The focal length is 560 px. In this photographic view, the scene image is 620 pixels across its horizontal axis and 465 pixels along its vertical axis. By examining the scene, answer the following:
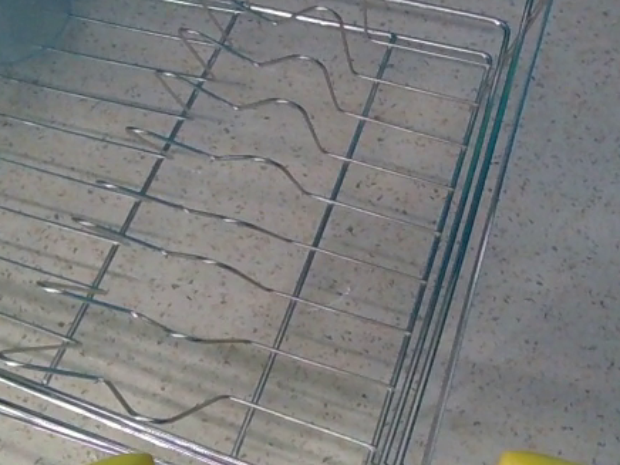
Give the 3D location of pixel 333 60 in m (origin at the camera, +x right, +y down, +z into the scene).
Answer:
(0.017, -0.120, 0.399)

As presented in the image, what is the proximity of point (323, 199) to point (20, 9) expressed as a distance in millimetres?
229

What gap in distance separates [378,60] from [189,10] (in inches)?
5.96

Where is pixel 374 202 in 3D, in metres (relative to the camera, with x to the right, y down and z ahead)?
(0.040, -0.018, 0.346)

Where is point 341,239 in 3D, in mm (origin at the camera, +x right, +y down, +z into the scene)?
(19, 5, 337)

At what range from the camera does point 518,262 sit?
0.32 meters

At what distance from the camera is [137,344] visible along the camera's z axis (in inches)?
12.54

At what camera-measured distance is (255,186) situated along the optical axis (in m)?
0.36

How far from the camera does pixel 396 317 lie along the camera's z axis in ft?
1.02

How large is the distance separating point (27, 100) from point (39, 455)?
0.821ft

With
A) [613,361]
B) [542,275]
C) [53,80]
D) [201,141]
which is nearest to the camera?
[613,361]

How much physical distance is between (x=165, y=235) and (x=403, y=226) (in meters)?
0.15

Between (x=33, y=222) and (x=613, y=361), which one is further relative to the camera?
(x=33, y=222)

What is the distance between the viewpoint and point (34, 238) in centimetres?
35.6

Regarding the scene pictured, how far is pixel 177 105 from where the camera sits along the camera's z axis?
39.3cm

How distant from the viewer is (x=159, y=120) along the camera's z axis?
0.39 metres

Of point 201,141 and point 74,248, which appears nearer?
point 74,248

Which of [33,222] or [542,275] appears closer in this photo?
[542,275]

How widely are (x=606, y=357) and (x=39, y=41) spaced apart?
0.41m

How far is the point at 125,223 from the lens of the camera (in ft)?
1.16

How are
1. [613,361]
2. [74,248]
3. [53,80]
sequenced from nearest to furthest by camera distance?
[613,361] → [74,248] → [53,80]

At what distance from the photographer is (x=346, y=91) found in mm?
386

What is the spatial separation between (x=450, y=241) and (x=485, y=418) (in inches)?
4.00
